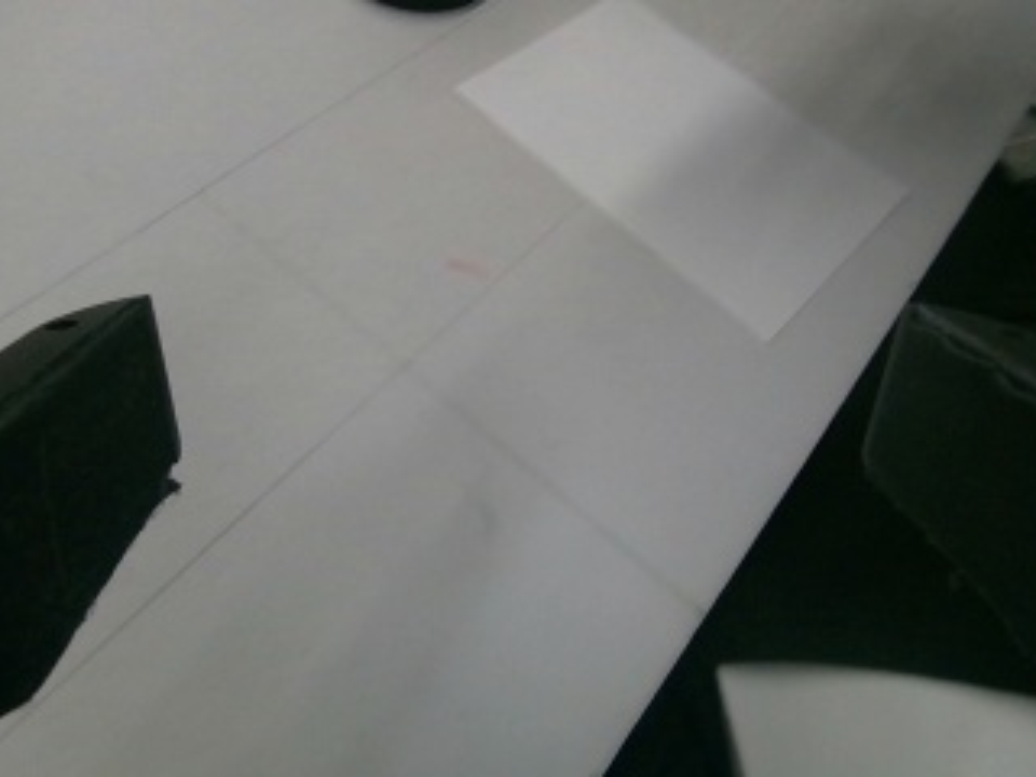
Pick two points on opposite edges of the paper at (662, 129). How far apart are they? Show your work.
Real size ≈ 14.5 cm
Edges: (546, 38), (836, 266)
Size in pixels = √((836 - 546)² + (266 - 38)²) = 369 px
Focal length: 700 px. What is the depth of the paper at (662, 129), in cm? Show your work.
Depth = focal length · real size / size in pixels = 700 · 14.5 / 369 = 27.5 cm
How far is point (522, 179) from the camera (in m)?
0.247
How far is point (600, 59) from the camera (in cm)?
28.3
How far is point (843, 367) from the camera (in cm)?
22.8
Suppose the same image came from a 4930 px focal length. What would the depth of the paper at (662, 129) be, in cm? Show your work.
Depth = focal length · real size / size in pixels = 4930 · 14.5 / 369 = 193.7 cm
